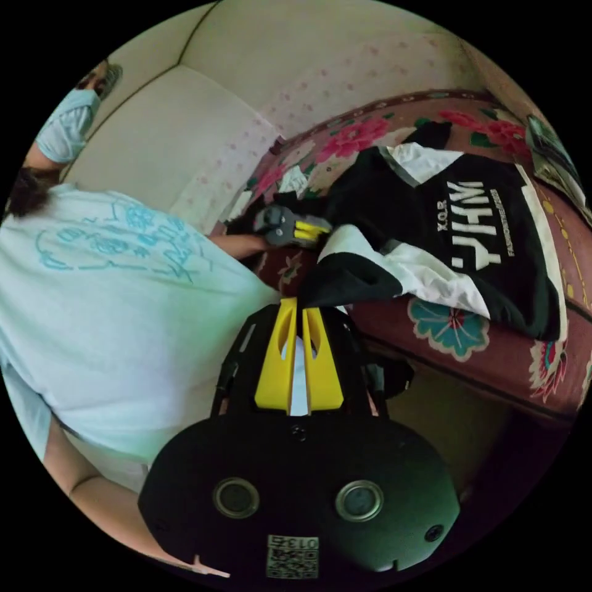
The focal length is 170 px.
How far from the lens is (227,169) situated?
157.4 centimetres

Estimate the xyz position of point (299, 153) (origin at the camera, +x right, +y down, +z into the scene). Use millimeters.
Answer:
(21, -1422, 1313)

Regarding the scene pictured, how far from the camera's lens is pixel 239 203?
1.704 m

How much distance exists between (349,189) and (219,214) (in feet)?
5.506

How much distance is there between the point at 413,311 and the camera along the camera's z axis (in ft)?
1.223

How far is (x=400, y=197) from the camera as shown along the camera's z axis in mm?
446

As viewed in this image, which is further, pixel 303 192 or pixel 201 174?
pixel 201 174

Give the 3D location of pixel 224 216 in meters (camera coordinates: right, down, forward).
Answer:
(-0.843, -0.981, 1.763)

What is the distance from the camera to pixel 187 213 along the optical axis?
1.521 m

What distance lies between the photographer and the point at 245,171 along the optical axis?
1.701 m

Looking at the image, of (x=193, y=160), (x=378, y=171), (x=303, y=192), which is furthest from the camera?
(x=193, y=160)

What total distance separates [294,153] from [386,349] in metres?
1.924

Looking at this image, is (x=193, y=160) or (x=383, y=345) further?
(x=193, y=160)

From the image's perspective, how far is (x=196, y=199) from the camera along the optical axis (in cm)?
151.9

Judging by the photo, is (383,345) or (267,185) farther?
(267,185)

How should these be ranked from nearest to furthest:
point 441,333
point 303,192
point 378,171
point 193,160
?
1. point 441,333
2. point 378,171
3. point 303,192
4. point 193,160

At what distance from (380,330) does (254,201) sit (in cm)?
156.7

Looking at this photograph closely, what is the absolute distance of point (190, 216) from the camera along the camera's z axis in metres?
1.558

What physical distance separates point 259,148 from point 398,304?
2.422 m

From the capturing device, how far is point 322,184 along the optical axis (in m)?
0.843

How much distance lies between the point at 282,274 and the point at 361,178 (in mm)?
532

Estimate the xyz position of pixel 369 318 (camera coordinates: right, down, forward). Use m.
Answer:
(0.198, 0.047, 0.450)

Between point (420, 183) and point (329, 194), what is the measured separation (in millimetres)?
376
